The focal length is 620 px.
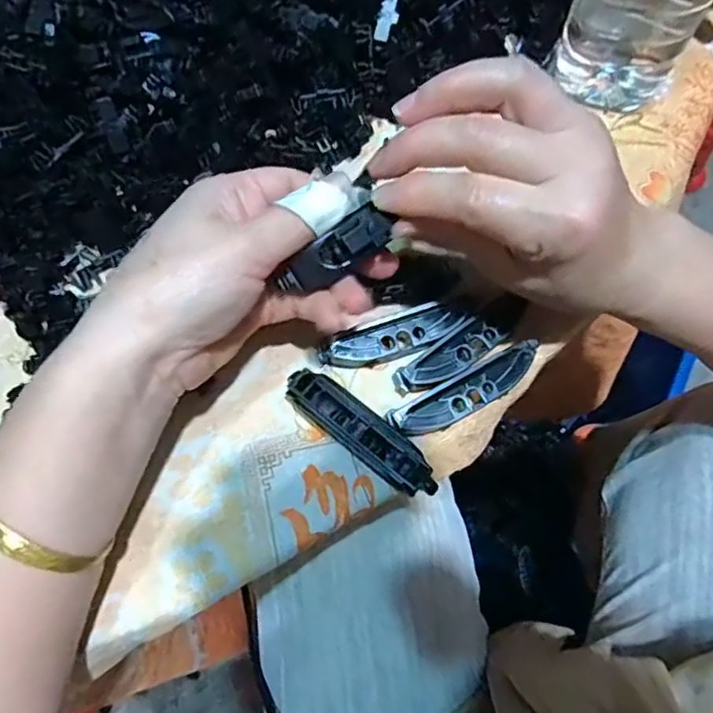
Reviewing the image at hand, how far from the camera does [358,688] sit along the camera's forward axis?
336mm

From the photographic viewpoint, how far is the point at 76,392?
0.698 ft

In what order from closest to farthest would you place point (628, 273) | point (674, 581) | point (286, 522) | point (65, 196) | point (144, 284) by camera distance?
point (144, 284) → point (628, 273) → point (286, 522) → point (65, 196) → point (674, 581)

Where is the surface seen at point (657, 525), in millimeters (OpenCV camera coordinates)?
(179, 100, 371)

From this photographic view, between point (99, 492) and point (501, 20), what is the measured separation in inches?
12.99

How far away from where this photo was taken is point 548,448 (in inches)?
41.25

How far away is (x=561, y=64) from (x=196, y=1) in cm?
20.5

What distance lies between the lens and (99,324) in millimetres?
215

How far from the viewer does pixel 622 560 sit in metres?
0.404

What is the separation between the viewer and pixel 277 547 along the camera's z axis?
27.9 centimetres

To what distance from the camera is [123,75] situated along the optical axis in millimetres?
326

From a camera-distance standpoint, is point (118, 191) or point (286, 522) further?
point (118, 191)

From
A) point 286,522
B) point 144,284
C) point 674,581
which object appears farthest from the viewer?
point 674,581

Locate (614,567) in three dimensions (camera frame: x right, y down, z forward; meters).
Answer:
(0.171, 0.139, 0.413)

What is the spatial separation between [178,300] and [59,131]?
6.23 inches

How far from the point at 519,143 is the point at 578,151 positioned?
0.071 feet

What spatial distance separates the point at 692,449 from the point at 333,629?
0.225m

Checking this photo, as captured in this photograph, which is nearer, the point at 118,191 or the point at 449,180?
the point at 449,180

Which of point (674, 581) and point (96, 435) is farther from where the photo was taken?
point (674, 581)

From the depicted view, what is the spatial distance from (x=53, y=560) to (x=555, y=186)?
219 mm

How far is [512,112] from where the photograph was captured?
21.8 cm

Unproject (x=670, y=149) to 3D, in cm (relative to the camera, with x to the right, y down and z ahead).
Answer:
(17.5, -11.6, 34.9)

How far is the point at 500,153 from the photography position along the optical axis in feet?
0.700
